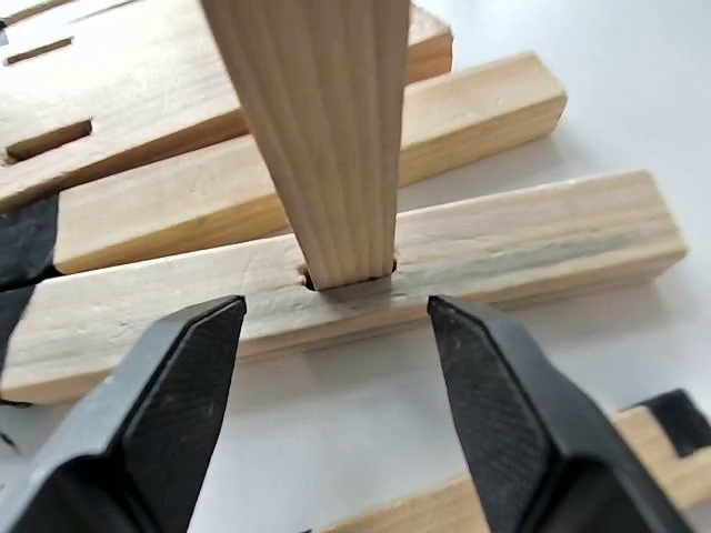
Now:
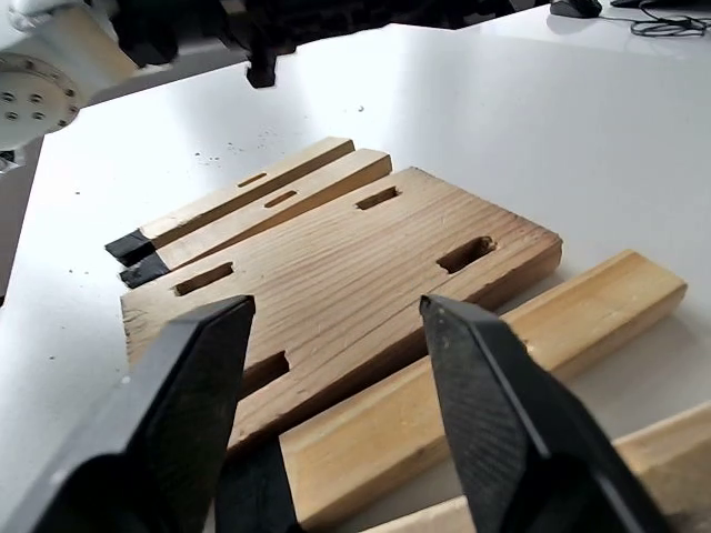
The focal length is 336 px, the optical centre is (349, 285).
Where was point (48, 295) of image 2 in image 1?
out of view
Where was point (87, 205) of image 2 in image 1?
out of view
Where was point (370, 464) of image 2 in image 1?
[142, 221]
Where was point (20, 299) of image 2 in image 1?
out of view
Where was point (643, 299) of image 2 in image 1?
[508, 103]
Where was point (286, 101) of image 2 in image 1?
out of view
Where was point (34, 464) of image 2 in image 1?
out of view
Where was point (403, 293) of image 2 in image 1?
hidden
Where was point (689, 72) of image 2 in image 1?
out of view
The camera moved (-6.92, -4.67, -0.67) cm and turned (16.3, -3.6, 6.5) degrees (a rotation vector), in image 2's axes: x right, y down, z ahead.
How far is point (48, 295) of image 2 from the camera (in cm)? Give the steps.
Same point in image 1: out of view, so can't triangulate
Estimated depth: about 25.6 cm
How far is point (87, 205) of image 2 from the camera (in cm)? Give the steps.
Same point in image 1: out of view, so can't triangulate
Estimated depth: about 34.9 cm
